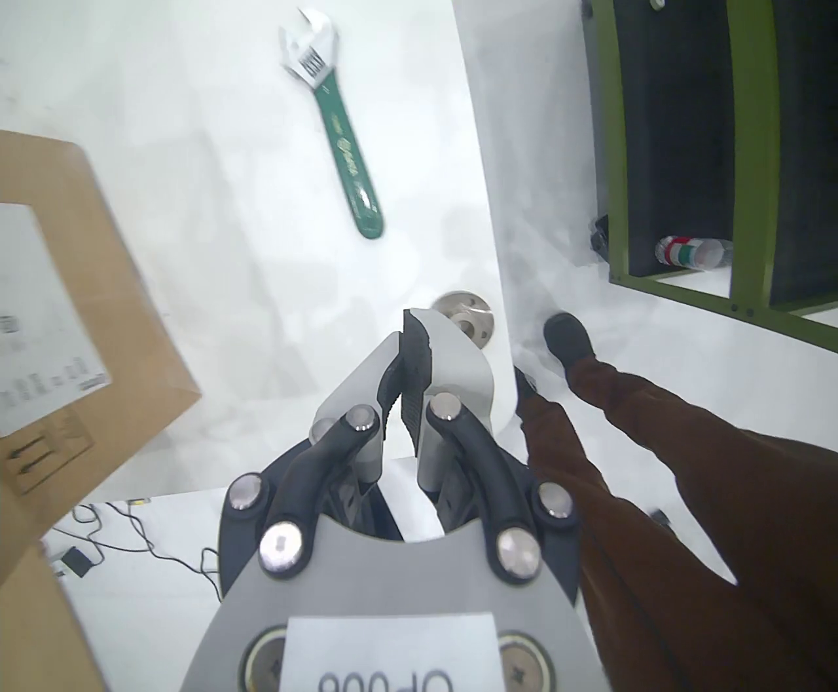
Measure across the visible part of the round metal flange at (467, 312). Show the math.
Physical span: about 4.9 cm
Endpoints: (445, 294), (492, 333)
Span in the image = sqrt((492 - 445)^2 + (333 - 294)^2) = 61 px
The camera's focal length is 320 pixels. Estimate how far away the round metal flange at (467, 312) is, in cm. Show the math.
Distance = focal length * physical span / span in the image = 320 * 4.9 / 61 = 25.7 cm
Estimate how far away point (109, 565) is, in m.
1.287
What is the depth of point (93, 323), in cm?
21.6
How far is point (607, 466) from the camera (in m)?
1.004
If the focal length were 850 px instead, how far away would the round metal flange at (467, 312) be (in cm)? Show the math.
Distance = focal length * physical span / span in the image = 850 * 4.9 / 61 = 68.3 cm
